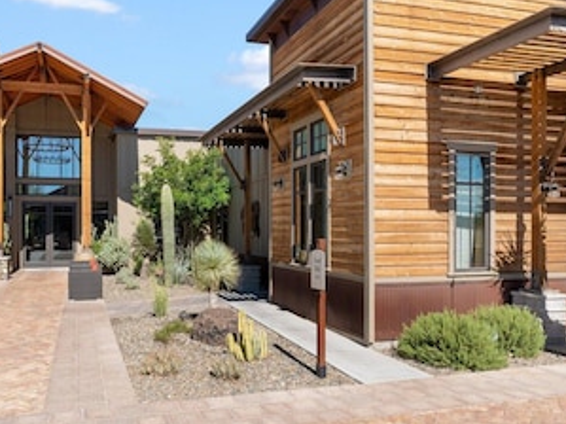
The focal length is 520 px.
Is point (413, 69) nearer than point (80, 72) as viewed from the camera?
Yes

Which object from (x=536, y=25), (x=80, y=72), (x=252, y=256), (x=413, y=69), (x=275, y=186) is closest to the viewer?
(x=536, y=25)

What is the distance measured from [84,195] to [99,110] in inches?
156

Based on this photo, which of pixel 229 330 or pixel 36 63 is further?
pixel 36 63

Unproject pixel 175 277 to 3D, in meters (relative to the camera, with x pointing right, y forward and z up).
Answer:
(-3.62, 16.67, -2.16)

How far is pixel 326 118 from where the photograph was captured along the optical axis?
379 inches

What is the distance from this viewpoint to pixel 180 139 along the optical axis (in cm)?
2490

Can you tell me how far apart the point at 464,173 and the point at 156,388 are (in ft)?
21.8

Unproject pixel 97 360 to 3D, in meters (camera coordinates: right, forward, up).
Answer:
(-2.83, 7.44, -2.25)

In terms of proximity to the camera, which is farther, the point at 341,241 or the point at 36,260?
the point at 36,260

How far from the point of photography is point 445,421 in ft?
18.6

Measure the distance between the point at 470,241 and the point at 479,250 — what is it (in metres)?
0.27

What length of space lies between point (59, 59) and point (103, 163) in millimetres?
5799

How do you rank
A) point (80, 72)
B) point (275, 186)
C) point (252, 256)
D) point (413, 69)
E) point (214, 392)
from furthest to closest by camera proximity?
point (80, 72), point (252, 256), point (275, 186), point (413, 69), point (214, 392)

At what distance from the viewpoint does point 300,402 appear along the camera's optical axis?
598 cm

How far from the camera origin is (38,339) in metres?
8.73

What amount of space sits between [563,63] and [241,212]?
12463 millimetres

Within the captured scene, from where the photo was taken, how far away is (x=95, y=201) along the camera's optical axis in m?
23.1

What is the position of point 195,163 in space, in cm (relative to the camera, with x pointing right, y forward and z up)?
(-342, 1960, 181)

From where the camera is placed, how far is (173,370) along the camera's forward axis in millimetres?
6834

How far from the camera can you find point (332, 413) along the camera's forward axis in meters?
5.66

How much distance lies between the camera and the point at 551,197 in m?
10.4

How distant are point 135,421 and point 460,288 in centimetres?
647
